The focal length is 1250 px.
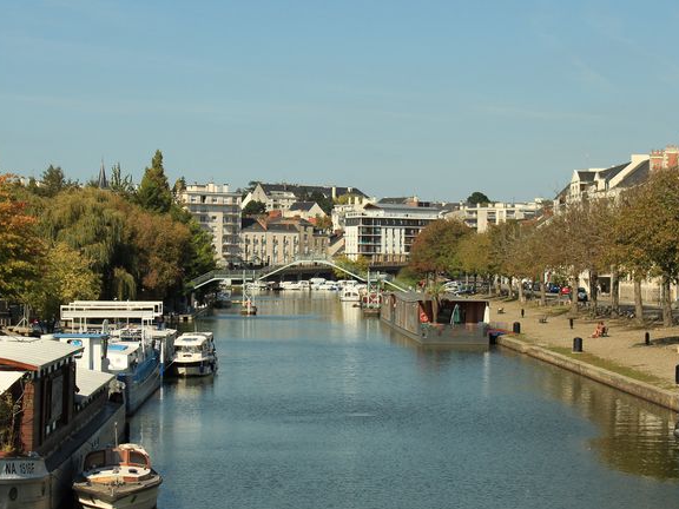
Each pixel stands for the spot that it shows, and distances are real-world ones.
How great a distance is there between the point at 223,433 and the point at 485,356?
37.1 metres

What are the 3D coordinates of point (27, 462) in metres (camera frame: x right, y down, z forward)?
(-6.78, 4.53, 27.02)

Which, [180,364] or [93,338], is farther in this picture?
[180,364]

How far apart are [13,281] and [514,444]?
26.0m

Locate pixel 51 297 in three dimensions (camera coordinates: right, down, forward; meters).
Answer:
(-15.92, 2.38, 68.61)

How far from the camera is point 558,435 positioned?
45.3 metres

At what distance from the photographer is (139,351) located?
5691cm

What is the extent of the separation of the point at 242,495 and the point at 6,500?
8598 mm

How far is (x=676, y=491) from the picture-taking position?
114 feet

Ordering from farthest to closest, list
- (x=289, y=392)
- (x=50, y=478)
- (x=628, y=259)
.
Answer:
(x=628, y=259), (x=289, y=392), (x=50, y=478)

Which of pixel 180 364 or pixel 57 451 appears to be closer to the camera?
pixel 57 451

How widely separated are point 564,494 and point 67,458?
13.5 m

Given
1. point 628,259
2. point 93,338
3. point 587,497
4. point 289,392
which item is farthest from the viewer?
point 628,259

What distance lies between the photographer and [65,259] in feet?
252

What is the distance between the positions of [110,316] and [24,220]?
1254 cm

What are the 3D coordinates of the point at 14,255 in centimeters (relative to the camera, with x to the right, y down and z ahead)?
(-1479, 3, 5654)

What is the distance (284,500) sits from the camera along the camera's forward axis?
3329cm

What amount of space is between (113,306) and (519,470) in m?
38.0

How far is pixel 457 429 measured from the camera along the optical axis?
47.1m

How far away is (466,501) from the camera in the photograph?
33522 mm

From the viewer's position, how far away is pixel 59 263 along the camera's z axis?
75.2 meters

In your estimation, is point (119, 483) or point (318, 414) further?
point (318, 414)

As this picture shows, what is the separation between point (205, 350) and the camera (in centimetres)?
6861
